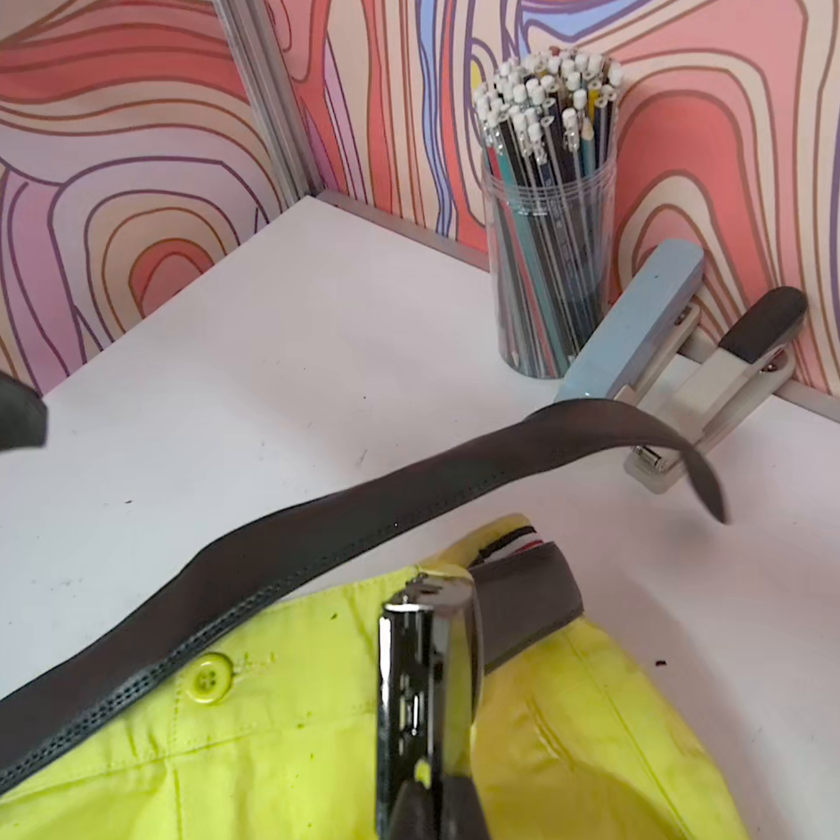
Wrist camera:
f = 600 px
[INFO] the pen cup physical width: 3.2 inches.
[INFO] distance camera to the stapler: 16.0 inches.
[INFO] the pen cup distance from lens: 14.5 inches.
